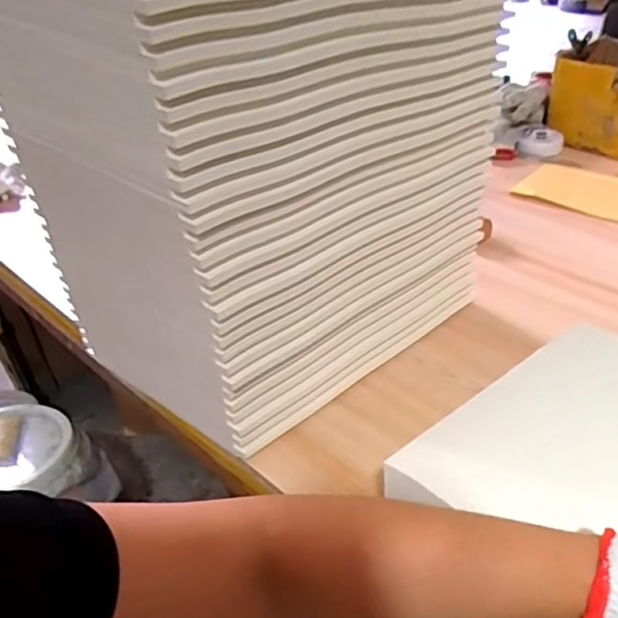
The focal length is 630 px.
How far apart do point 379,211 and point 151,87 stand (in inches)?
9.24

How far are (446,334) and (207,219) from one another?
1.218 ft

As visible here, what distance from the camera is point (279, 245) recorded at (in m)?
0.519

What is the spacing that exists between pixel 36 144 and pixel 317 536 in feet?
1.404

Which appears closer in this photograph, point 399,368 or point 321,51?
point 321,51

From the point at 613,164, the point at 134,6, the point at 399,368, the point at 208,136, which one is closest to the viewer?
the point at 134,6

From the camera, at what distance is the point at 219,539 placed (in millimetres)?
330

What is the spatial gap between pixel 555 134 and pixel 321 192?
2.856 feet

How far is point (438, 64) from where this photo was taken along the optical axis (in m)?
0.573

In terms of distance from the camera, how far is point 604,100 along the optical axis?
114.2cm

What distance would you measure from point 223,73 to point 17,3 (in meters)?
0.180

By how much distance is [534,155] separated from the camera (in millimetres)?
1222

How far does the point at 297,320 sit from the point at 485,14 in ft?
1.050

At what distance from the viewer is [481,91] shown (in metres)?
0.624

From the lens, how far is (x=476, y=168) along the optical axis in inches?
26.49

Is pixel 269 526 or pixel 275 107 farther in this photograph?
pixel 275 107

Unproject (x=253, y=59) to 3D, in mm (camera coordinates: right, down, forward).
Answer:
(-31, -160, 451)

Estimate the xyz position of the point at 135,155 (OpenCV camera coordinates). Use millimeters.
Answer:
(-114, -102, 481)

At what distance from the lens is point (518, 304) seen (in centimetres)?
81.4

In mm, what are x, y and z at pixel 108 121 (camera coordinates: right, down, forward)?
(-135, -128, 497)

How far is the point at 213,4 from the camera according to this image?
41.2 centimetres

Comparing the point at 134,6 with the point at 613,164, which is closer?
the point at 134,6

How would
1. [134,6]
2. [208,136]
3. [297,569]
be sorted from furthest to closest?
[208,136]
[134,6]
[297,569]
